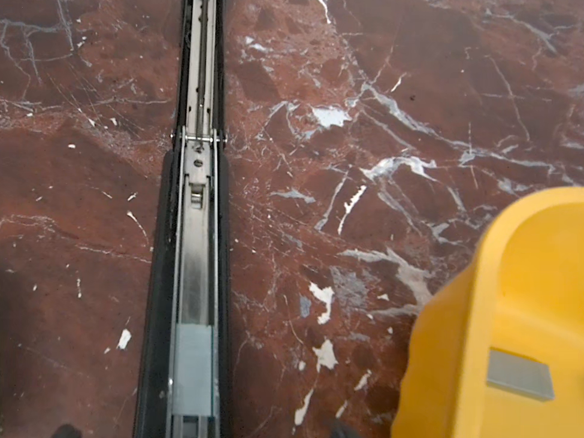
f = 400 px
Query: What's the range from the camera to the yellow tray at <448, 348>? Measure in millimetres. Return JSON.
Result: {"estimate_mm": 133}
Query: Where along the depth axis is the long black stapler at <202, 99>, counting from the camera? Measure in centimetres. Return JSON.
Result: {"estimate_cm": 18.7}
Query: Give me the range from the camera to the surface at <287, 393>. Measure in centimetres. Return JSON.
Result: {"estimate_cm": 16.4}
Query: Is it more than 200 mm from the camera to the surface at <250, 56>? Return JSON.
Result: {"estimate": true}
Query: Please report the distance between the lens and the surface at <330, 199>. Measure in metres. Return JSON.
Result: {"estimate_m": 0.213}
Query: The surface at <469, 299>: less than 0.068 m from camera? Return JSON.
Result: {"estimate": false}
